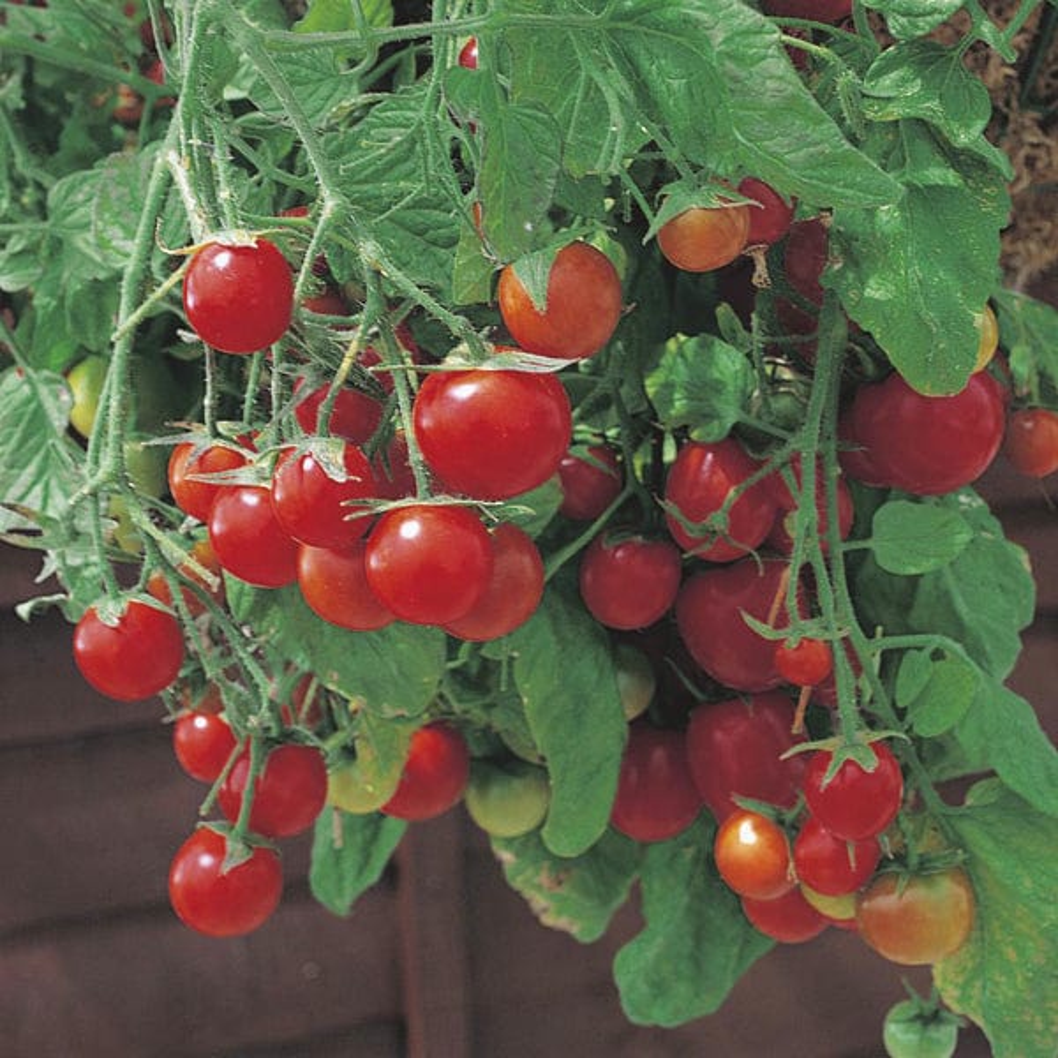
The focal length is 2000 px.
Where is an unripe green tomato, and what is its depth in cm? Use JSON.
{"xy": [508, 797], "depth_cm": 54.9}
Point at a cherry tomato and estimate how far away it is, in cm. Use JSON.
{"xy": [930, 432], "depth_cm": 44.8}
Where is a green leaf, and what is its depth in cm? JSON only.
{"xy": [570, 716], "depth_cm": 48.4}
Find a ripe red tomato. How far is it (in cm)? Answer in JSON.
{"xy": [492, 429], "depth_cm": 36.9}
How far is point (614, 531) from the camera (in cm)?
48.4
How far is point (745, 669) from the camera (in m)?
0.476
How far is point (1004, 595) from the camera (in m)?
0.506
